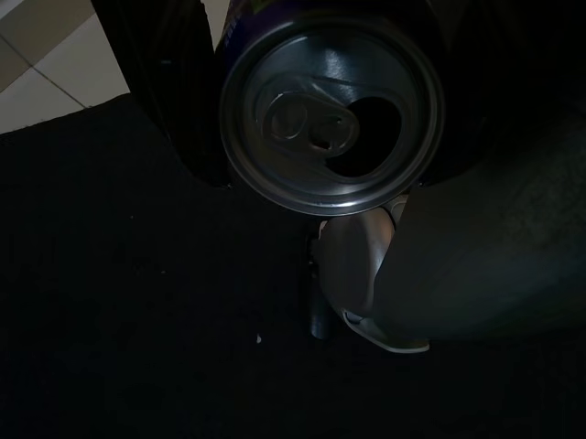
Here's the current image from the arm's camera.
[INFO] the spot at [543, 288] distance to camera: 0.132 m
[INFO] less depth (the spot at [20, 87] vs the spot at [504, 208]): The spot at [504, 208]
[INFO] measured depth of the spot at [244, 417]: 0.506 m
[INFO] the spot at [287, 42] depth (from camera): 0.070 m
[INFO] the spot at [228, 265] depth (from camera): 0.569 m
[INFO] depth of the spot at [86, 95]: 0.686 m
